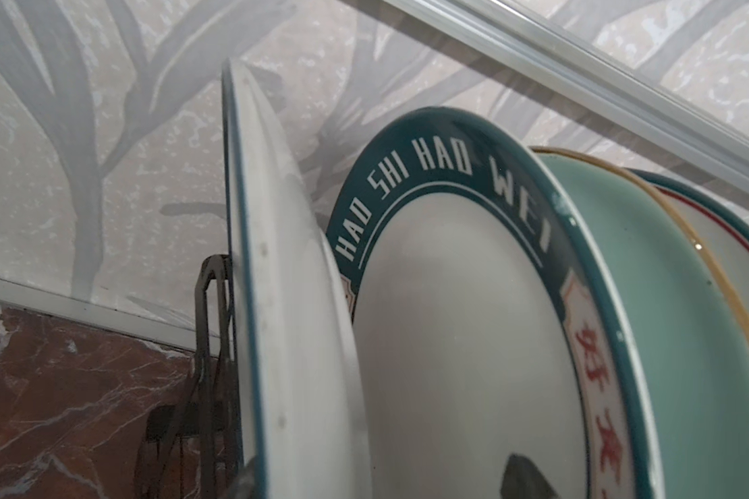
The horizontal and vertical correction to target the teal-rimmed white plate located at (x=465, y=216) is 0.026 meters right and 0.017 meters up.
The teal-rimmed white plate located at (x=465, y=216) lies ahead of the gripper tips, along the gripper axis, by 0.078 meters.
